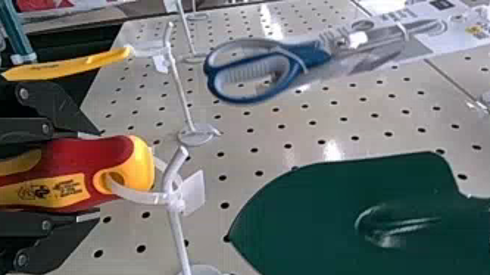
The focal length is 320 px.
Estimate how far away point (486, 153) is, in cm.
24.7
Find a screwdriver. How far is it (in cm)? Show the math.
Location: (69, 175)
Edge pixels: (57, 138), (60, 210)
Apparent size = sqrt((60 - 57)^2 + (210 - 138)^2) = 72 px
True size: about 2.8 cm
Distance = focal length * true size / apparent size = 320 * 2.8 / 72 = 12.4 cm
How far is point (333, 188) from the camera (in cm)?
12.0
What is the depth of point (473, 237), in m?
0.11
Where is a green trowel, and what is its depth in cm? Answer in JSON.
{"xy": [383, 236], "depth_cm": 11.4}
